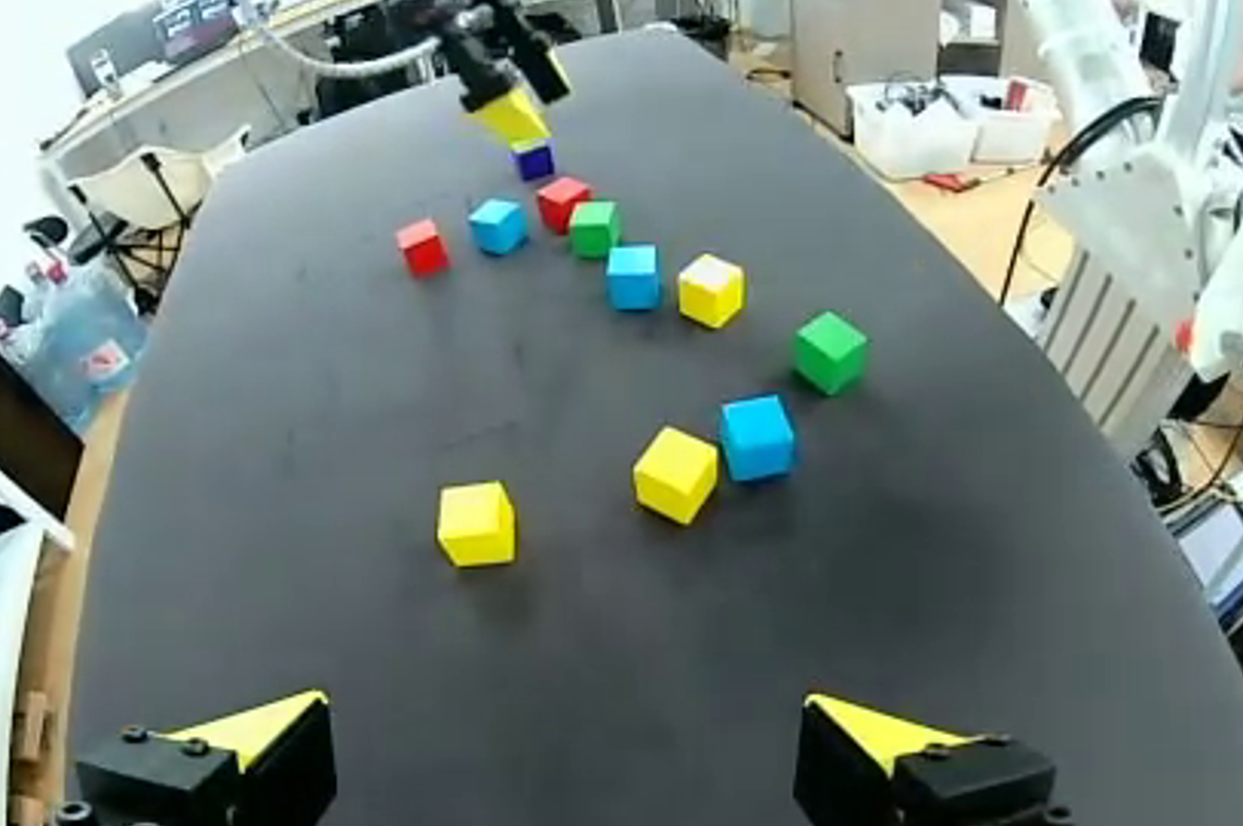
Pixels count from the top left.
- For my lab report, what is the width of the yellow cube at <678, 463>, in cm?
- 3.8 cm
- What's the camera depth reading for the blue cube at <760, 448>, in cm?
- 30.6 cm
